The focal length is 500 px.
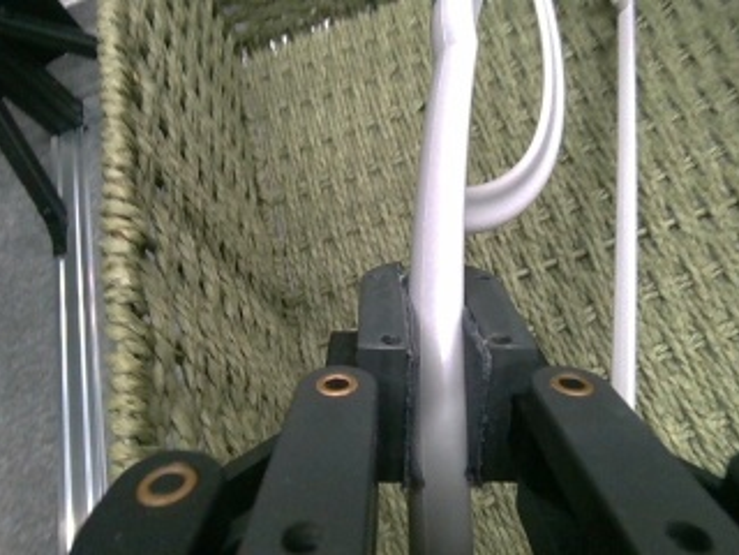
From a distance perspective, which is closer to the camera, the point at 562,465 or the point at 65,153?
the point at 562,465

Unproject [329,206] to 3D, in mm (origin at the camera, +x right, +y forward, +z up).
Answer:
(-19, 235, 33)

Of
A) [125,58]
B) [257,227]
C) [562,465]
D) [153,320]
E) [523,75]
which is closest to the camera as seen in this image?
[562,465]

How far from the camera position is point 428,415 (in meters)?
0.08

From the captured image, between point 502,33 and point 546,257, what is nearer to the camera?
point 546,257

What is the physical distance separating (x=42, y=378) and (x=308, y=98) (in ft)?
2.92

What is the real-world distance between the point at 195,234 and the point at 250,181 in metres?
0.09

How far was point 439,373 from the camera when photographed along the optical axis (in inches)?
3.30

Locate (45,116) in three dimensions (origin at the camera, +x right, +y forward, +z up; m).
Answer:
(-0.692, 1.070, 0.343)

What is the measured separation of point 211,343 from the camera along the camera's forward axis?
131 millimetres

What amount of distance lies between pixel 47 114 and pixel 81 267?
364 mm

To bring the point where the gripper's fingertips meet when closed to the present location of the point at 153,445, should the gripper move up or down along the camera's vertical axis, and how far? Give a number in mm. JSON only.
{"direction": "down", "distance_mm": 25}

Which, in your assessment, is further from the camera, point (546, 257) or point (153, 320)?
point (546, 257)

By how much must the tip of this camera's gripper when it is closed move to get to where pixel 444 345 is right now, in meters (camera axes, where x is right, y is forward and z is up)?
(0.002, -0.028, -0.004)

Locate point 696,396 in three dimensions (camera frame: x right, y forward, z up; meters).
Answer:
(0.117, 0.177, -0.043)

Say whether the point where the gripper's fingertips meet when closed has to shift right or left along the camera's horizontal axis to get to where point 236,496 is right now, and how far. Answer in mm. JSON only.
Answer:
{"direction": "left", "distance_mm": 28}

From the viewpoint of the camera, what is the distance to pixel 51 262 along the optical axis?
39.01 inches

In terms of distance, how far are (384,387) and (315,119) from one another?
0.20 meters

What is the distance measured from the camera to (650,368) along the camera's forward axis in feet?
0.60

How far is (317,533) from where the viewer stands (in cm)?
4.8

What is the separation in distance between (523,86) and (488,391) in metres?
0.20

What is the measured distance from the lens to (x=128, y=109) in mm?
126

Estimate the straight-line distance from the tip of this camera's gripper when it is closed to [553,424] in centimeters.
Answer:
5.2

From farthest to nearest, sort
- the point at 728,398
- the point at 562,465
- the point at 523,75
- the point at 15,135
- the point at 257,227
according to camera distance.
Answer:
the point at 15,135 → the point at 523,75 → the point at 257,227 → the point at 728,398 → the point at 562,465

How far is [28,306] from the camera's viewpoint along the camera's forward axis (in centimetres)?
96.2

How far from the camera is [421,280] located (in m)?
0.09

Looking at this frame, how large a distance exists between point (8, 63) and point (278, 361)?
1108 mm
